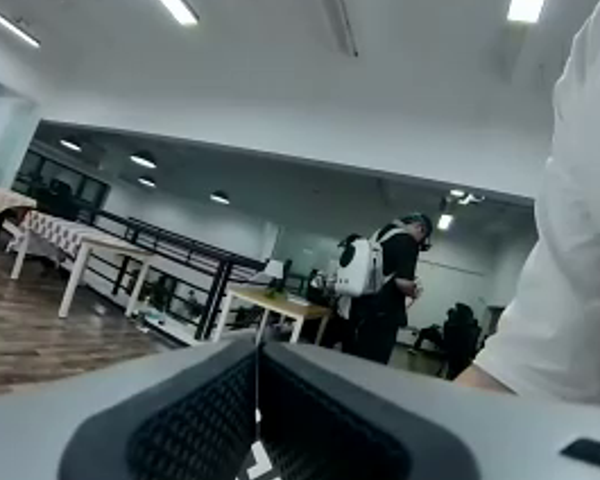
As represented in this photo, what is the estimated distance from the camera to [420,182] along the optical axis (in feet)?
9.65

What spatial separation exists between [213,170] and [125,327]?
2728mm

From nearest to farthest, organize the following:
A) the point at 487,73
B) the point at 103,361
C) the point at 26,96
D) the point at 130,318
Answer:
the point at 103,361
the point at 487,73
the point at 130,318
the point at 26,96

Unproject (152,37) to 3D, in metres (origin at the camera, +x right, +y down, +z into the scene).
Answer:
(-1.988, -2.747, 3.891)

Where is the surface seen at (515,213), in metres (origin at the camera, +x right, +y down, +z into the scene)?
(3.208, -0.301, 4.781)

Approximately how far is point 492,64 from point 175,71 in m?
3.69

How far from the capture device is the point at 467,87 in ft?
9.31

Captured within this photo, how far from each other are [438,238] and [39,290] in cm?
528.0

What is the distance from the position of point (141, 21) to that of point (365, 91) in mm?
3070

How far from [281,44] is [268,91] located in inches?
23.42

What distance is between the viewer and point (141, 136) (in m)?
4.02

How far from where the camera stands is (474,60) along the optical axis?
2794mm

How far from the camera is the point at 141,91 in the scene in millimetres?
4035

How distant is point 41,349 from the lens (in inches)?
75.00

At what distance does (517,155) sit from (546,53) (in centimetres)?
90.1

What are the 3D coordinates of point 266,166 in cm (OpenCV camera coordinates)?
(-48.2, -105.7, 484.1)

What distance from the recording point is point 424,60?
2.99 metres

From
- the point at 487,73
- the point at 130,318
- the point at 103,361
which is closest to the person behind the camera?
the point at 103,361

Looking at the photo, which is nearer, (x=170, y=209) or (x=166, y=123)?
(x=166, y=123)

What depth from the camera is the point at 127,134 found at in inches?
161.22

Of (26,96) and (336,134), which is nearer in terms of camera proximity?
(336,134)

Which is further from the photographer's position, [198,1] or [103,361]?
[198,1]

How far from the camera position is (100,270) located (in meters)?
3.83
